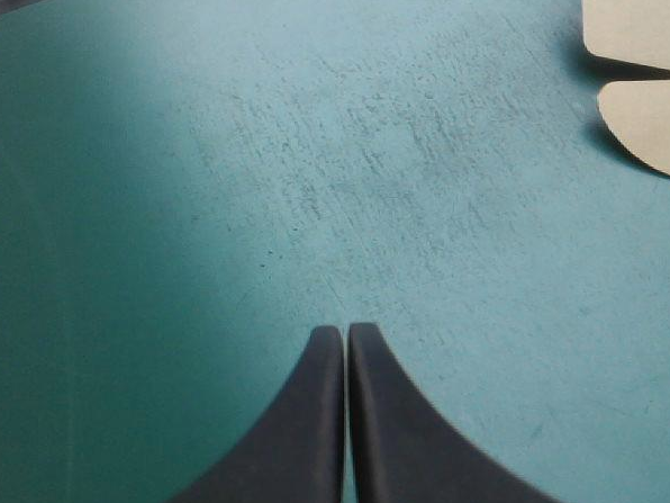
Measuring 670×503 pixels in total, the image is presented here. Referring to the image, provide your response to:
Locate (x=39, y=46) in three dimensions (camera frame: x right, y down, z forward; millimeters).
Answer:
(-322, -224, 605)

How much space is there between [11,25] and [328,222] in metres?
0.450

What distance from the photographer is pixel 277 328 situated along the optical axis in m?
0.443

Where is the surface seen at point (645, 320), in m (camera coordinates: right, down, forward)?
(0.233, 0.051, 0.423)

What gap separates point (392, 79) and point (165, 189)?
24.5 centimetres

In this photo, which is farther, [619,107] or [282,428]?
[619,107]

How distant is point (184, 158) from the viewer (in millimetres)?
525

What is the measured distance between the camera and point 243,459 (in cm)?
7.3

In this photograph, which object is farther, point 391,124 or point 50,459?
point 391,124

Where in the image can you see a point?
(345,329)

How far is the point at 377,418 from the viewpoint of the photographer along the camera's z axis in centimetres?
8.2

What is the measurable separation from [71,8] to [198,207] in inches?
12.82

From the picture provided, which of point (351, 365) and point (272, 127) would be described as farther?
point (272, 127)

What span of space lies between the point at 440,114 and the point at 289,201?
169mm

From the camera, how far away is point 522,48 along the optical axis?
55.3cm

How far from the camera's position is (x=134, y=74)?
577 mm

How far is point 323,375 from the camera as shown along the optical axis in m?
0.095

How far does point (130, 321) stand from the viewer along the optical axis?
1.495ft
